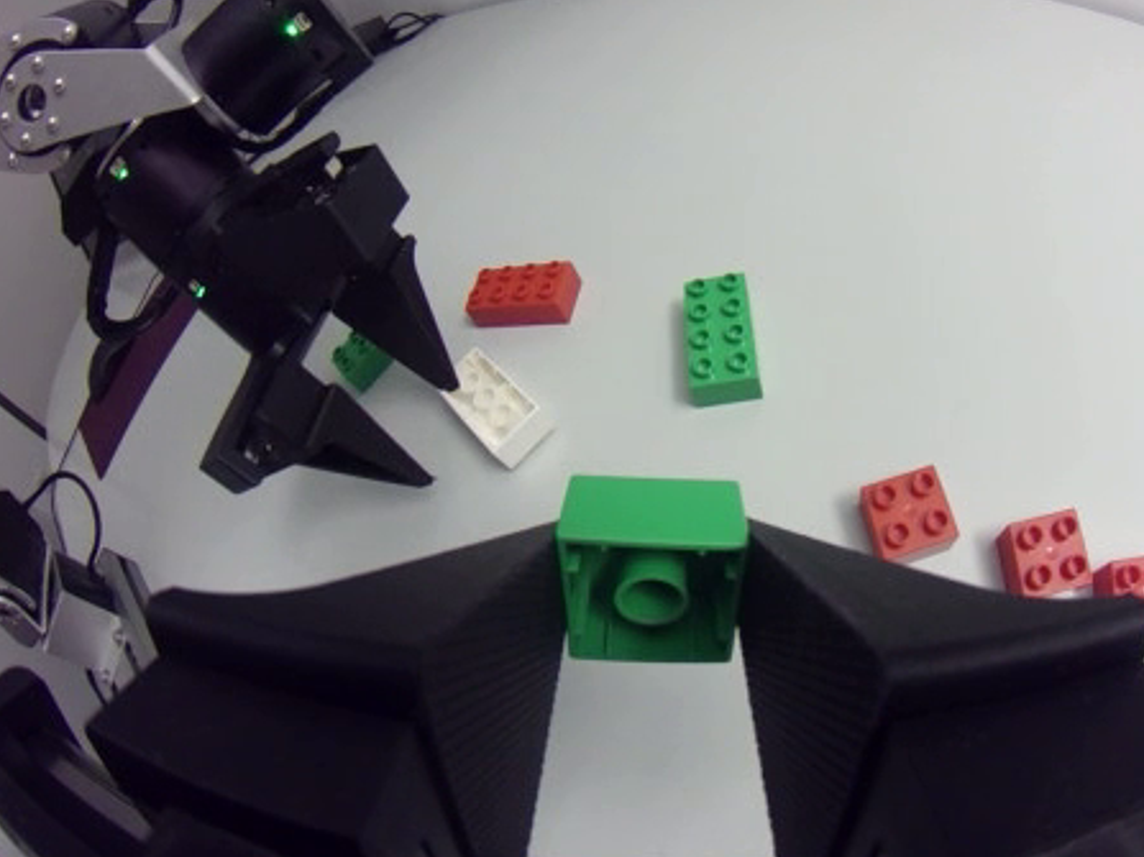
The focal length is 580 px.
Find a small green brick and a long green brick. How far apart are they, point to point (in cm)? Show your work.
Small green brick: pixel (651, 518), depth ≈ 9.7 cm
Long green brick: pixel (725, 336), depth ≈ 26.6 cm
Difference in the image plane ≈ 5.3 cm
Depth difference = 26.6 - 9.7 = 16.9 cm
Straight-line distance = √(difference in the image plane² + depth difference²) = √(5.3² + 16.9²) = 17.7 cm
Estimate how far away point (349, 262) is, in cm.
17.1
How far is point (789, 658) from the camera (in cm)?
6.9
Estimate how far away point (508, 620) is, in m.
0.065
